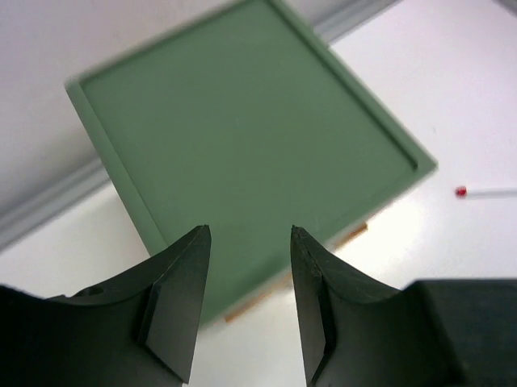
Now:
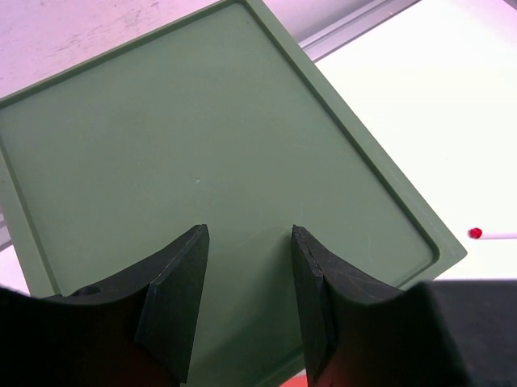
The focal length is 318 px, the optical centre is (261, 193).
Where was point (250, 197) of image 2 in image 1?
[282, 134]
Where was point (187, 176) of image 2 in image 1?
[234, 121]
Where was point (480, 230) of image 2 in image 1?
[464, 188]
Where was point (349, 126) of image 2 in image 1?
[350, 83]
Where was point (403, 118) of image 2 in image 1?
[396, 97]
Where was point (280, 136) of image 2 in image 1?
[301, 92]
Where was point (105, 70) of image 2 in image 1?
[167, 50]
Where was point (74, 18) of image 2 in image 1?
[120, 17]
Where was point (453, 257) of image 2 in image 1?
[428, 169]
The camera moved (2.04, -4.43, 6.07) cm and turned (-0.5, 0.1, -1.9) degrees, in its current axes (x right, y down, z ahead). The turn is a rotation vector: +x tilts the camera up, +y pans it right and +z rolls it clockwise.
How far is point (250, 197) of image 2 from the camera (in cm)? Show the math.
Same point in image 1: (282, 134)
Lens distortion: small
With the camera's turn undone = (282, 134) rotated by (0.5, -0.1, 1.9) degrees = (283, 132)
Parallax in y = 132 − 197 = -65 px
Pixels from centre = 132 − 193 = -61 px
Depth = (focal length × move down − pixels from centre × move ahead) ÷ parallax = (318 × (-4.43) − (-61) × 6.07) ÷ (-65) = (-1408.74 − (-370.27)) ÷ (-65) = -1038.47 ÷ (-65) = 16.0 cm
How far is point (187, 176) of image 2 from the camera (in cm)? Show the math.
Same point in image 1: (234, 121)
Lens distortion: small
With the camera's turn undone = (234, 121) rotated by (0.5, -0.1, 1.9) degrees = (236, 117)
Parallax in y = 117 − 176 = -59 px
Pixels from centre = 117 − 193 = -76 px
Depth = (focal length × move down − pixels from centre × move ahead) ÷ parallax = (318 × (-4.43) − (-76) × 6.07) ÷ (-59) = (-1408.74 − (-461.32)) ÷ (-59) = -947.42 ÷ (-59) = 16.1 cm
